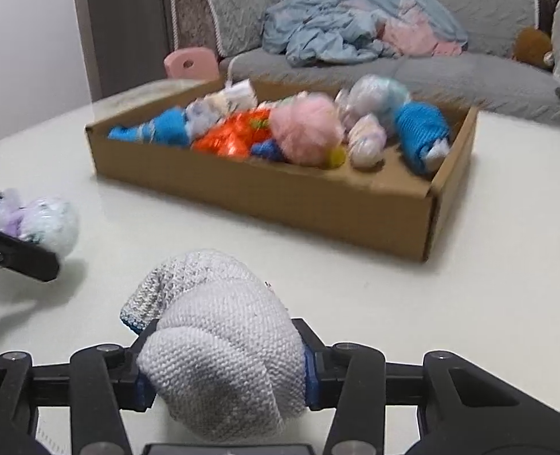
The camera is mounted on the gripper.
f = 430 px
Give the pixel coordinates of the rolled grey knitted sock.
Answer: x=219, y=355
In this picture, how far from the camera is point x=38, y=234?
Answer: approx. 209 mm
